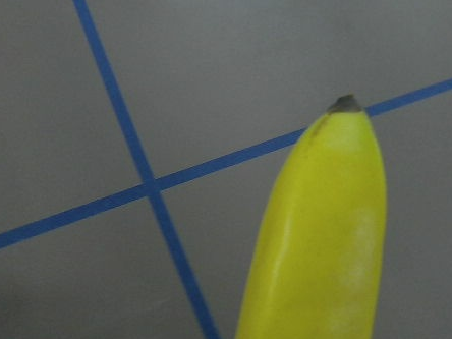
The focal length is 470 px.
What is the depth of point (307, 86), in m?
0.419
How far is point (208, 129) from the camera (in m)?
0.389
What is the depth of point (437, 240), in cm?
38.9
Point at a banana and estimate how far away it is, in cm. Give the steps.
Pixel: (314, 279)
Edge pixels: (256, 242), (381, 260)
Size in pixels = sqrt((381 - 256)^2 + (260 - 242)^2) = 126 px
Actual size ≈ 3.7 cm
Distance = focal length * actual size / size in pixels = 470 * 3.7 / 126 = 13.8 cm
